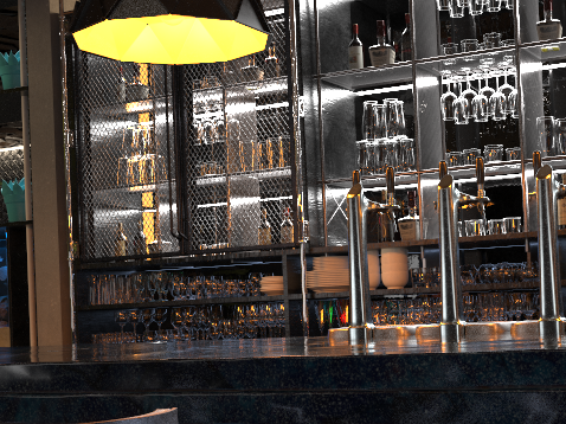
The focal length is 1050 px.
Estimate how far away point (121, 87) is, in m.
6.417
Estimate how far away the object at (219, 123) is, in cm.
619.3
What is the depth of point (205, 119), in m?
6.022
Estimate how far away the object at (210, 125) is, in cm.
622.8
